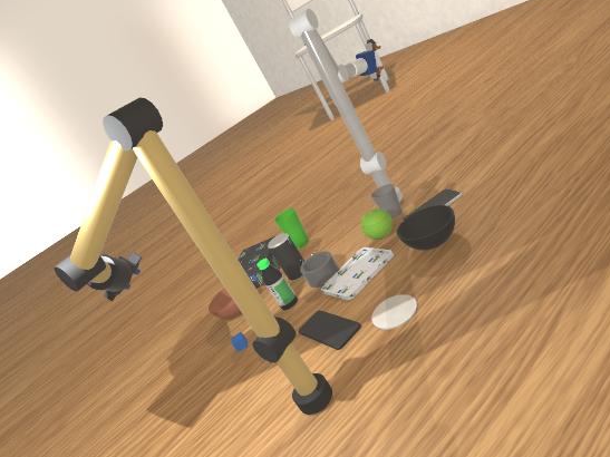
The photo places the bottle at <277, 284> at a depth of 44.1 inches.
The bowl at <426, 226> and the can at <287, 255> are 14.7 inches apart.
The distance from the camera to the bowl at <426, 226> is 43.7 inches.
The real-world distance between point <352, 298> and point <249, 312> is approximately 14.9 inches.
In the real scene, the tray at <357, 272> and the bottle at <277, 284> are separated by 7.9 inches, point to point.
Out of the can at <287, 255> and point <23, 348>, the one further from the camera is point <23, 348>.
The range from the camera to point <352, 298> is 41.1 inches.
